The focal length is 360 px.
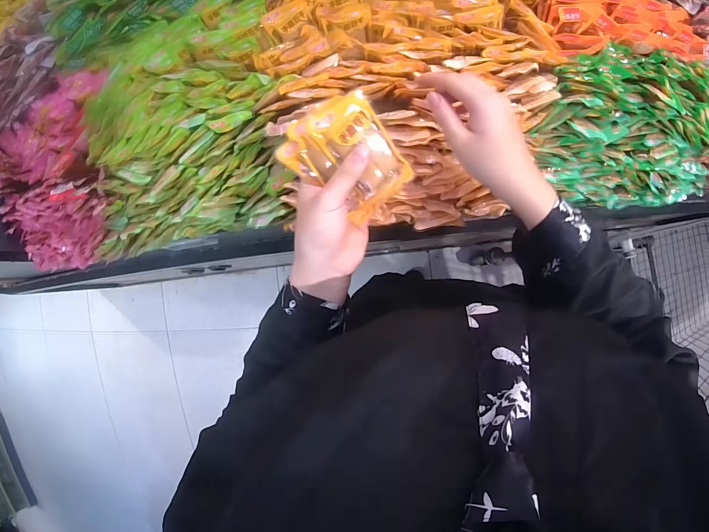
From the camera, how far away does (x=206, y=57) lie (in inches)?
13.60

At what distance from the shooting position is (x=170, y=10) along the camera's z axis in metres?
0.30

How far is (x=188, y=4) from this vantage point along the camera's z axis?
293 mm

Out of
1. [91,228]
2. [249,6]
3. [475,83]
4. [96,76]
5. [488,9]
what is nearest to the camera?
[475,83]

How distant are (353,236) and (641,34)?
1.362 feet

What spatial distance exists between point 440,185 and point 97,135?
0.46 metres

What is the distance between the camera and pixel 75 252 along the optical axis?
0.47 m

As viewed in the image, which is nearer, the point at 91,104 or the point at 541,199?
the point at 541,199

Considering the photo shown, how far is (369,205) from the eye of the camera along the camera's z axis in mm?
320

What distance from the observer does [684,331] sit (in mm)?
772

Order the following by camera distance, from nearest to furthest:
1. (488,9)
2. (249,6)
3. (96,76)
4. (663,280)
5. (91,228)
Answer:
(488,9) < (249,6) < (96,76) < (91,228) < (663,280)

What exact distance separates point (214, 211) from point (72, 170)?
0.24 m

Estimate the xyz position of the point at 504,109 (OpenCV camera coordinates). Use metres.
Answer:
(0.117, -0.124, 0.245)

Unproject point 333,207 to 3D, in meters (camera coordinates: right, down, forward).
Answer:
(-0.017, -0.047, 0.284)

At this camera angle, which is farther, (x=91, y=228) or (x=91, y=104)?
(x=91, y=228)

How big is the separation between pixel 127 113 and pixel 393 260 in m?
1.10

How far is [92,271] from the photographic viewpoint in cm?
75.1

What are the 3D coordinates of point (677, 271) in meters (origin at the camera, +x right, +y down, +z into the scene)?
(1.024, 0.024, 0.787)

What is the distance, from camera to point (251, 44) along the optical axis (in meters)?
0.33

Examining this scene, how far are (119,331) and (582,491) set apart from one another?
192.3 centimetres

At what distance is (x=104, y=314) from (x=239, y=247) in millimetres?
1405

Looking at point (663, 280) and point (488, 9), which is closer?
point (488, 9)

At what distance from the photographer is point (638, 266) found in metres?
0.80
